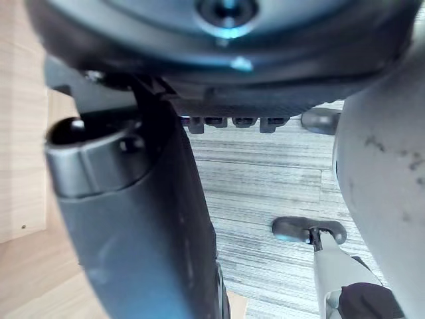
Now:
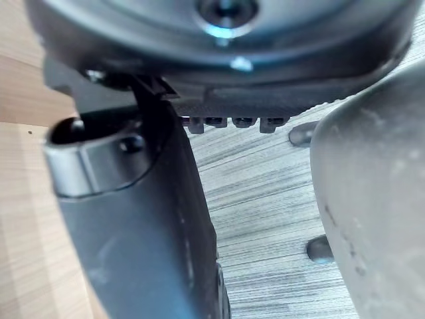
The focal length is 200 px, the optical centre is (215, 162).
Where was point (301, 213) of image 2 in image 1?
[281, 191]
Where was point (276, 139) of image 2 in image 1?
hidden
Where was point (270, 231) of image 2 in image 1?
[246, 197]
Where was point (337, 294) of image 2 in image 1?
[282, 268]
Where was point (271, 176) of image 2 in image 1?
[269, 147]
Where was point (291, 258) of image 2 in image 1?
[256, 226]
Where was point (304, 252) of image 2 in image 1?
[269, 225]
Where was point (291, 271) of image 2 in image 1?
[250, 237]
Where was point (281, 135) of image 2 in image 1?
hidden
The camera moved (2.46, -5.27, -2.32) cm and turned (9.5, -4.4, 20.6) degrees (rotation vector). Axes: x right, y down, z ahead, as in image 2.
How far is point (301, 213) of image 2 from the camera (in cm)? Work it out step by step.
Match in image 1: (281, 191)
Lens distortion: small
With the camera's turn undone = (281, 191) rotated by (-9.5, 4.4, -20.6) degrees = (313, 197)
Disparity in y = 197 − 213 = -16 px
Pixels from centre = 197 − 162 = 35 px
Depth = (focal length × move down − pixels from centre × move ahead) ÷ disparity = (200 × (-5.27) − 35 × (-2.32)) ÷ (-16) = (-1054 − (-81.2)) ÷ (-16) = -972.8 ÷ (-16) = 60.8 cm
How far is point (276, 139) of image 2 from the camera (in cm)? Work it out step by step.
Match in image 1: hidden, so can't triangulate
Depth by eye ≈ 61.9 cm
